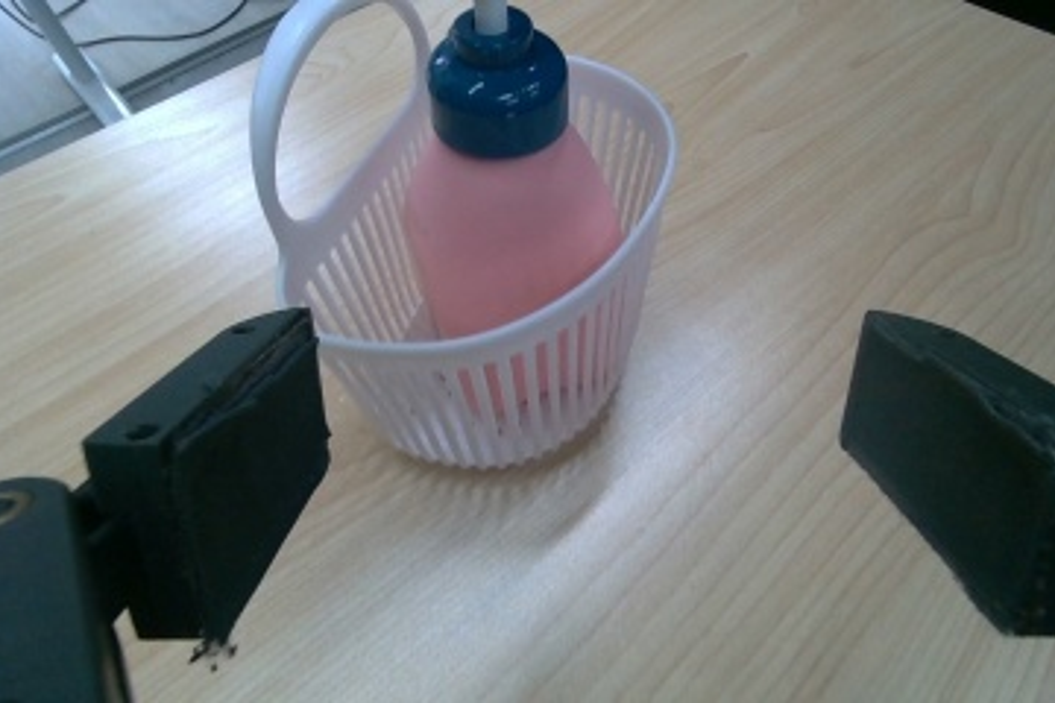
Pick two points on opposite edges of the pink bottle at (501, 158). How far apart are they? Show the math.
Actual span ≈ 5.1 cm
Opposite edges: (408, 190), (575, 134)
Span in pixels = √((575 − 408)² + (190 − 134)²) = 176 px
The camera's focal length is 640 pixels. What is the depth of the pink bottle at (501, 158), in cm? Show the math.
Depth = focal length × actual span / span in pixels = 640 × 5.1 / 176 = 18.5 cm
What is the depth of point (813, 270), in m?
0.295
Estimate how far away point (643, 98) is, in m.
0.219
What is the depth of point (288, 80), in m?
0.158
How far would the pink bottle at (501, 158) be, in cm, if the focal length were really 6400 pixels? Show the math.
Depth = focal length × actual span / span in pixels = 6400 × 5.1 / 176 = 185.5 cm
